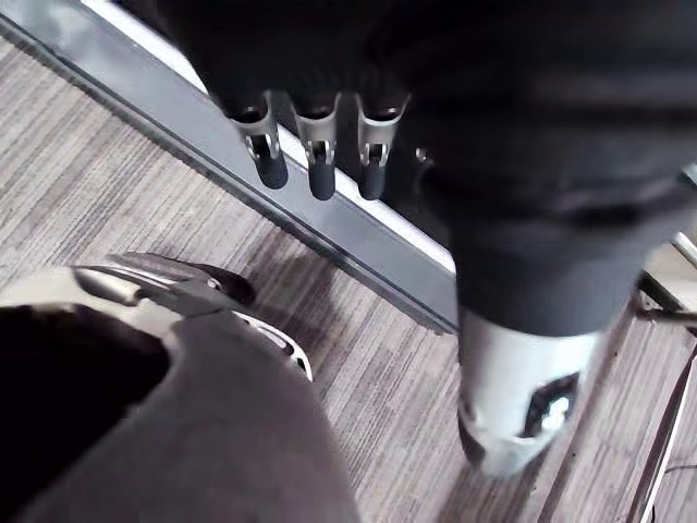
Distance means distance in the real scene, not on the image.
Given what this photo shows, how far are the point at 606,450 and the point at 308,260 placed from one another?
29.36 inches

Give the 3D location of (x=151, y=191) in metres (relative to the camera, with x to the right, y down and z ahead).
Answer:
(-0.326, -0.126, 0.524)

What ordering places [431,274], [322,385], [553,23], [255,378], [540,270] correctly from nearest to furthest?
[553,23]
[540,270]
[255,378]
[431,274]
[322,385]

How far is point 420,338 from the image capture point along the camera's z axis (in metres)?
0.613

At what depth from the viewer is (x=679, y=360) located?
786 millimetres

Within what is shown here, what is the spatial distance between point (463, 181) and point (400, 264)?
16.28 inches

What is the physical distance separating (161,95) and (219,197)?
166 millimetres

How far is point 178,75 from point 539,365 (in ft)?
1.685

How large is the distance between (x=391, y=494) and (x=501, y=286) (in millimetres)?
640

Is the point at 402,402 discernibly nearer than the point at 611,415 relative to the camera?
Yes

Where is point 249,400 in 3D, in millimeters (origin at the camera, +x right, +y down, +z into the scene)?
(-38, 46, 116)

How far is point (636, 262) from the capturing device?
6.2 centimetres

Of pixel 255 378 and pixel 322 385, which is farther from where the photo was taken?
pixel 322 385

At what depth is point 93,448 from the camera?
0.083 metres

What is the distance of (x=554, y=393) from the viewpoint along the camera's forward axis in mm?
83

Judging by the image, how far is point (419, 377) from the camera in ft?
1.990

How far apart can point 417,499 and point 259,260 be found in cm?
50.5

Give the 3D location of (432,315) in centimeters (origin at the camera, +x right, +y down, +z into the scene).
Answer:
(11.0, 6.5, 48.5)

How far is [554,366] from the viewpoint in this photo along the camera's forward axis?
0.255ft

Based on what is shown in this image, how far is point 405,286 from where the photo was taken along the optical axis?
47.5 centimetres

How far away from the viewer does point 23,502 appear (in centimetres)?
7.6

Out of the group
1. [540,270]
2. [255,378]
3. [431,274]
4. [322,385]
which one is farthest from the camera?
[322,385]
